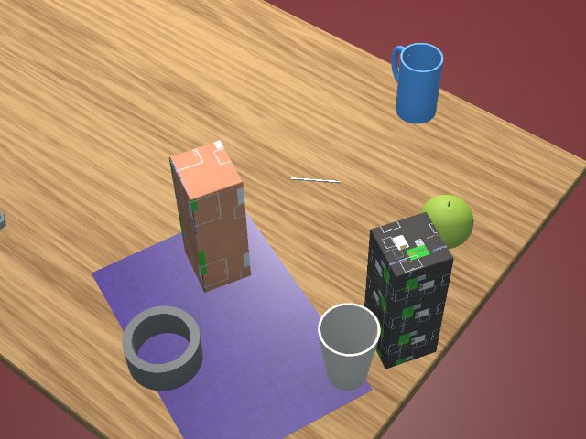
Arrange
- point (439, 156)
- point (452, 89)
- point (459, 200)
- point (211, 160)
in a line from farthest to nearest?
1. point (452, 89)
2. point (439, 156)
3. point (459, 200)
4. point (211, 160)

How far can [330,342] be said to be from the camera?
1.276 m

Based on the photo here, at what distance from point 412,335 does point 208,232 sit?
0.293 m

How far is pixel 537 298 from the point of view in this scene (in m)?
2.233

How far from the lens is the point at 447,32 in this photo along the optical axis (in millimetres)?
2792

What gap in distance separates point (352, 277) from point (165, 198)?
312 mm

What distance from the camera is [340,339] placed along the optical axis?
50.58 inches

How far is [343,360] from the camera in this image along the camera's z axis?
1.205 m

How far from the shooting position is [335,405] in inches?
49.97

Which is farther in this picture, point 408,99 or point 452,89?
point 452,89

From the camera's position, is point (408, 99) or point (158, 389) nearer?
point (158, 389)

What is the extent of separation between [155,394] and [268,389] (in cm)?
14.7

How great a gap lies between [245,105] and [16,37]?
0.438 m

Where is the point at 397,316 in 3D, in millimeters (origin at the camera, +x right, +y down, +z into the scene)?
(128, 119, 1206)

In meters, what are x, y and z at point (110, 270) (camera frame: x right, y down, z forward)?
(-0.259, 0.072, 1.407)

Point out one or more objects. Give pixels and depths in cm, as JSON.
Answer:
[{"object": "cup", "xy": [348, 337], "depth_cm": 128.4}, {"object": "box", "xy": [407, 287], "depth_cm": 116.2}]

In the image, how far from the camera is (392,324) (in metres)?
1.215

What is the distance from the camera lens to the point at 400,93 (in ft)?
5.077
